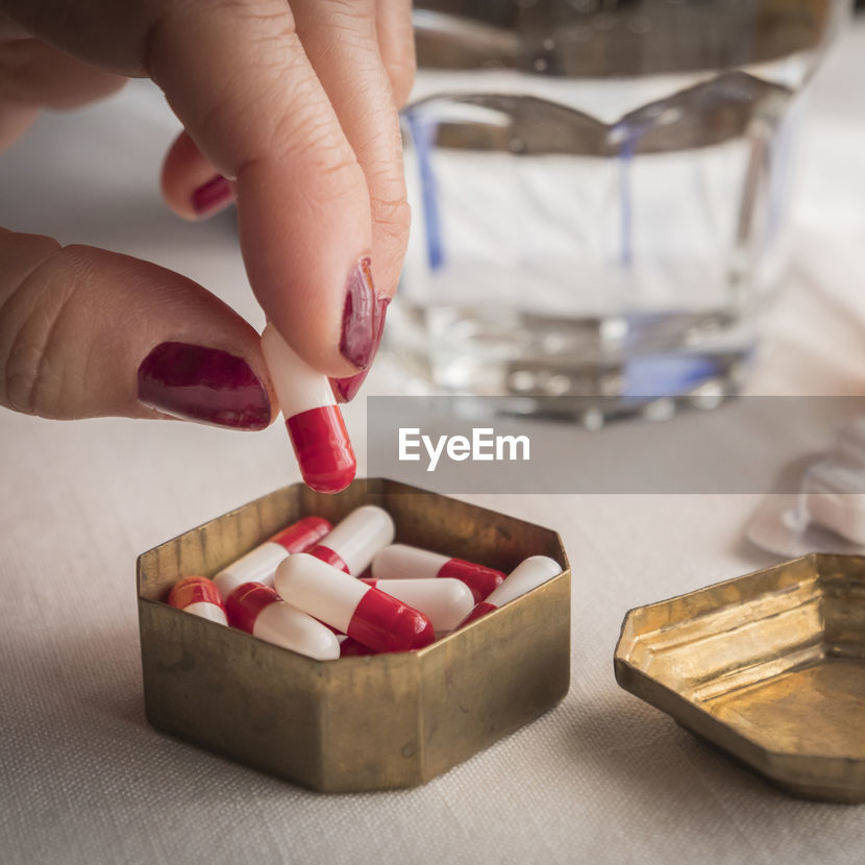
Looking at this photo, is the hexagonal brass container at (x=846, y=670) farther from the camera than pixel (x=544, y=485)?
[a] Yes
[b] No
=> b
Looking at this photo, is pixel (x=582, y=107) farther from the camera than pixel (x=328, y=202)?
[a] Yes
[b] No
=> a
Looking at this photo, is pixel (x=664, y=55) farther from the camera than the red capsule half at (x=323, y=448)?
[a] No
[b] Yes
=> b
